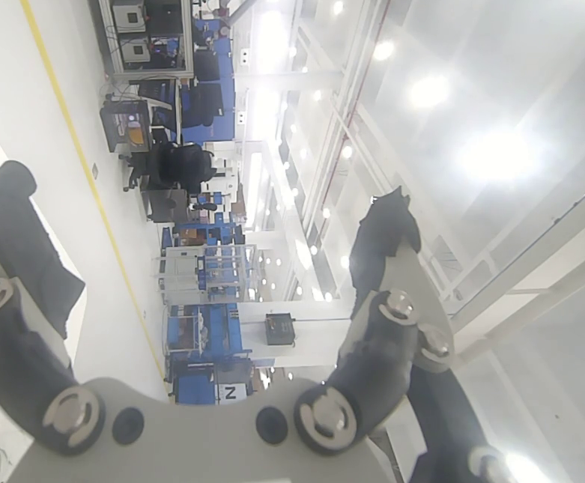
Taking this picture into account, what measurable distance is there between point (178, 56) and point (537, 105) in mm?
3569

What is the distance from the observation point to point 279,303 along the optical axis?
22.475 ft

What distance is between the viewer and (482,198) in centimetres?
452.2

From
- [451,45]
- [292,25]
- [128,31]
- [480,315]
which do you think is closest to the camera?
[128,31]

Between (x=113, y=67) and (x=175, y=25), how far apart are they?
0.815m

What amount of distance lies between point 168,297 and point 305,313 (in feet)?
8.594

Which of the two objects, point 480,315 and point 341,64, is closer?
point 480,315

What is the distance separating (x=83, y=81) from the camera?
2216 millimetres

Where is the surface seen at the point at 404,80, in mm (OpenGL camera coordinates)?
(1554, 2391, -5104)

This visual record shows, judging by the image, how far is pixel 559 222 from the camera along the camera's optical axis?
12.485ft

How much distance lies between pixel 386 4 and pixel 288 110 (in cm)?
216.8

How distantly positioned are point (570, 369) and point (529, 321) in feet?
1.861

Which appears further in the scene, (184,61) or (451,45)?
(451,45)

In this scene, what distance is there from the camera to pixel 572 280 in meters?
4.387

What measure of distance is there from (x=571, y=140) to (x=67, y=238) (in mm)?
4290

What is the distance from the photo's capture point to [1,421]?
488 millimetres

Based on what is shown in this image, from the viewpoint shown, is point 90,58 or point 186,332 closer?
point 90,58

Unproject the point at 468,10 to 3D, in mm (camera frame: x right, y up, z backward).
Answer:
(1946, 2682, -4056)

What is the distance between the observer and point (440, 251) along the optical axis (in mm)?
5647

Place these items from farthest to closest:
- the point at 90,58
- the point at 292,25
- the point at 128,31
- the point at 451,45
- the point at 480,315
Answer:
the point at 292,25, the point at 480,315, the point at 451,45, the point at 128,31, the point at 90,58

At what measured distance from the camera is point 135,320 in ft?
13.226

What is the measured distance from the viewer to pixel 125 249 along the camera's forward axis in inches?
139.85

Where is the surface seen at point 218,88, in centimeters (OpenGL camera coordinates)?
(-85.5, 178.3, -356.4)
